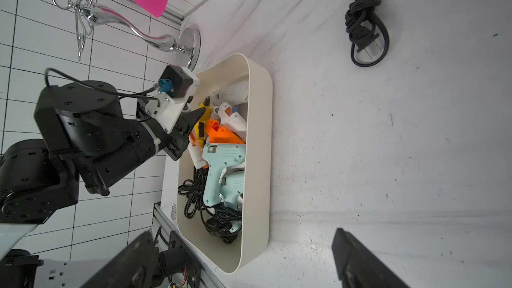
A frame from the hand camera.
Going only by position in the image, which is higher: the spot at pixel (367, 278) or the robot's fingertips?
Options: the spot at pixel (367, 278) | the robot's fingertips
the robot's fingertips

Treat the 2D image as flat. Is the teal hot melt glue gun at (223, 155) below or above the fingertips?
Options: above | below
above

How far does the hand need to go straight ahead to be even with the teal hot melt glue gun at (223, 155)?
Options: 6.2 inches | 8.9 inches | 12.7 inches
8.9 inches

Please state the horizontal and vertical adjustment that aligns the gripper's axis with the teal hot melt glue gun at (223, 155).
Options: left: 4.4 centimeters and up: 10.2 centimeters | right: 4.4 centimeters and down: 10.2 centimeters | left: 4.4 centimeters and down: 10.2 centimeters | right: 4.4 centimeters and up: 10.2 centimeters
left: 4.4 centimeters and down: 10.2 centimeters

